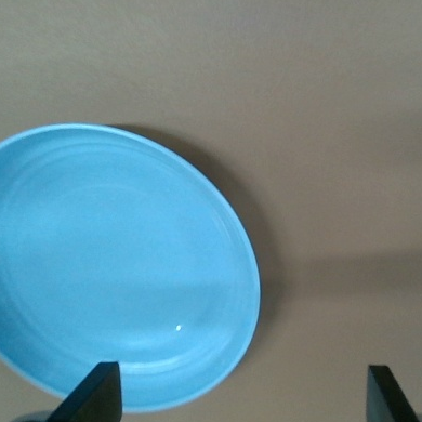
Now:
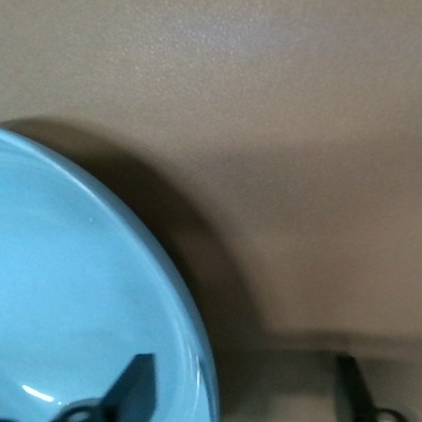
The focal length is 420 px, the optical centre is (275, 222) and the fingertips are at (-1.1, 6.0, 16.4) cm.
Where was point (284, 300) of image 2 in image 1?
[294, 238]
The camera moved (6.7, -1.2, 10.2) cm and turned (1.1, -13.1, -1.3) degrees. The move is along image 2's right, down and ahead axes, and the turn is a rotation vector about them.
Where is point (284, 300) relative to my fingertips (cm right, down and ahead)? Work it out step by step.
Same point in image 1: (294, 238)
Lens distortion: small
With the camera's turn undone = (294, 238) rotated by (-1.1, 13.1, 1.3) degrees = (393, 248)
Parallax in x = 393 - 284 = 109 px
Pixels from centre = 393 - 275 = 118 px
Depth = (focal length * move right - pixels from centre * move ahead) / parallax = (420 * 6.7 - 118 * 10.2) / 109 = (2814 - 1203.6) / 109 = 1610.4 / 109 = 14.8 cm
Right of the camera = (x - centre x) * depth / focal length = (284 - 275) * 14.8 / 420 = 0.3 cm
Down from the camera = (y - centre y) * depth / focal length = (300 - 222) * 14.8 / 420 = 2.7 cm
Offset = (right, down, depth) - fingertips = (0.3, 2.7, 14.8) - (-1.1, 6.0, 16.4) = (1.4, -3.3, -1.6) cm
Between the fingers? no
